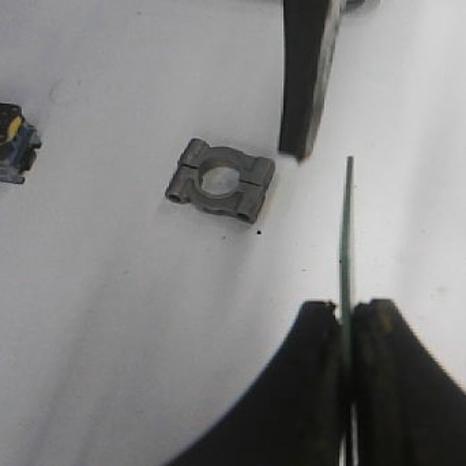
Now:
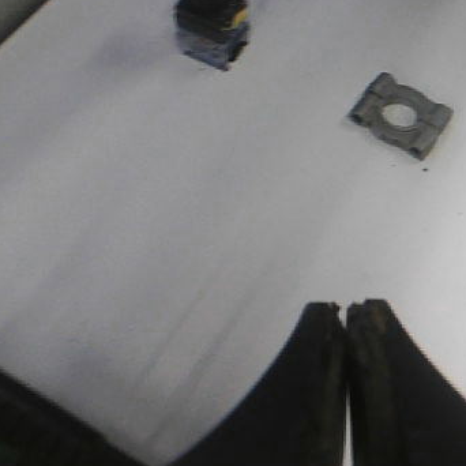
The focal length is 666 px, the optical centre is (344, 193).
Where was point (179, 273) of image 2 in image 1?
[9, 431]
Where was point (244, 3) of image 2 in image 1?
[17, 108]
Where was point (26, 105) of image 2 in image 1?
out of view
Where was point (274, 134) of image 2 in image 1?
[89, 239]
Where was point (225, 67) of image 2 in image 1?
[19, 180]
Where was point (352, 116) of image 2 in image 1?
[168, 197]
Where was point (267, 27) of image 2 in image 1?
[60, 121]
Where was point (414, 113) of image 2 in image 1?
[237, 173]
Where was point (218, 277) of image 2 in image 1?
[54, 422]
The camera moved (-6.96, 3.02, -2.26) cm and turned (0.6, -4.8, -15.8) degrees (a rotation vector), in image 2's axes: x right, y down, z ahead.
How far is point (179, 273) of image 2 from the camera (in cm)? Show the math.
Match in image 1: (9, 431)
Lens distortion: small
Corrected for the turn = (9, 431) rotated by (-0.6, 4.8, 15.8) degrees = (25, 340)
Parallax in x = 25 - 179 = -154 px
Pixels from centre = 25 - 344 = -319 px
Depth = (focal length · move right - pixels from centre · move ahead) / parallax = (666 · (-6.96) - (-319) · (-2.26)) / (-154) = (-4635.36 - 720.94) / (-154) = -5356.3 / (-154) = 34.8 cm
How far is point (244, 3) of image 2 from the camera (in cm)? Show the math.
Match in image 1: (17, 108)
Lens distortion: small
Corrected for the turn = (17, 108) rotated by (-0.6, 4.8, 15.8) degrees = (116, 43)
Parallax in x = 116 - 244 = -128 px
Pixels from centre = 116 - 344 = -228 px
Depth = (focal length · move right - pixels from centre · move ahead) / parallax = (666 · (-6.96) - (-228) · (-2.26)) / (-128) = (-4635.36 - 515.28) / (-128) = -5150.64 / (-128) = 40.2 cm
